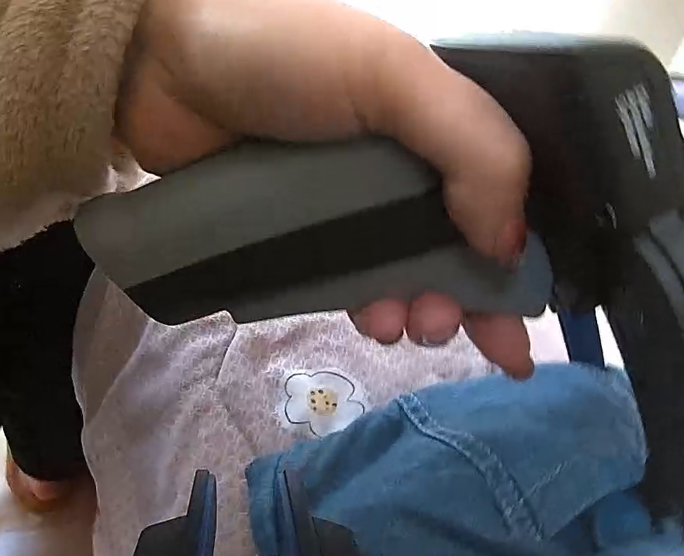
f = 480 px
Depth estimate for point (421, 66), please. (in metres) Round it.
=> 0.08 m.
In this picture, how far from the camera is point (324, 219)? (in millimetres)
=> 91 mm.
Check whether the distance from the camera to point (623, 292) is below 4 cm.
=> No.
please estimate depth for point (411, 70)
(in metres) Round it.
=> 0.08 m.
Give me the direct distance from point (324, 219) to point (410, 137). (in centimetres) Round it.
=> 2 cm.
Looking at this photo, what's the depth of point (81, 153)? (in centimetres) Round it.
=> 9 cm.
